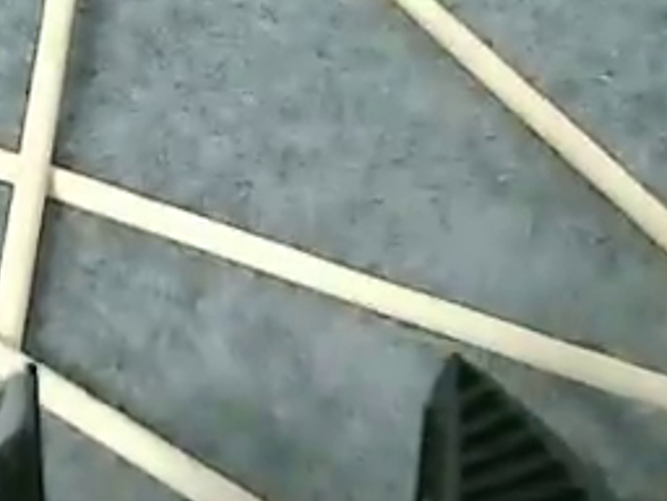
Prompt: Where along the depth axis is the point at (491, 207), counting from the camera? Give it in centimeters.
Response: 17.6

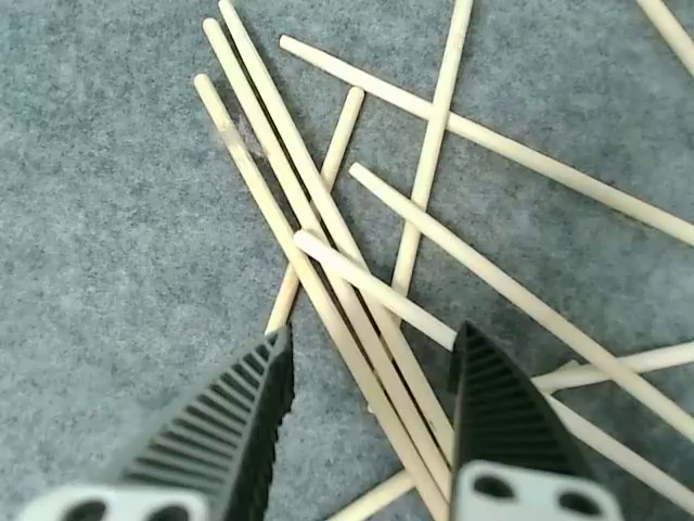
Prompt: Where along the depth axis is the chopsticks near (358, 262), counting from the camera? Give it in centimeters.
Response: 15.4

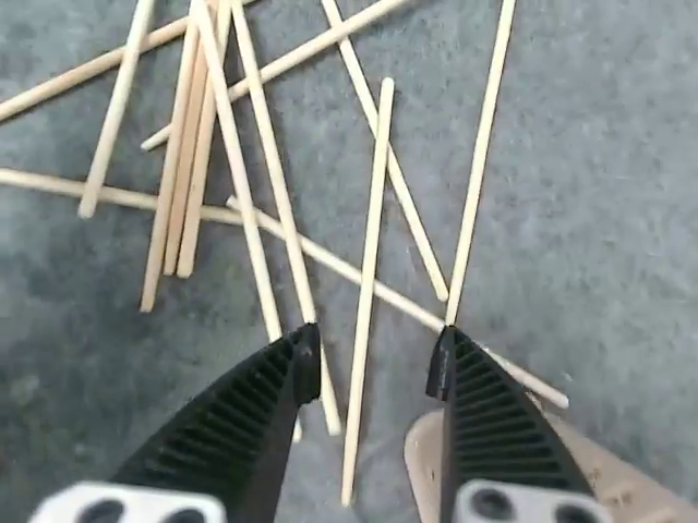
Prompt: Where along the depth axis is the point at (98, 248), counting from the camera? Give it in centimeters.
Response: 22.3

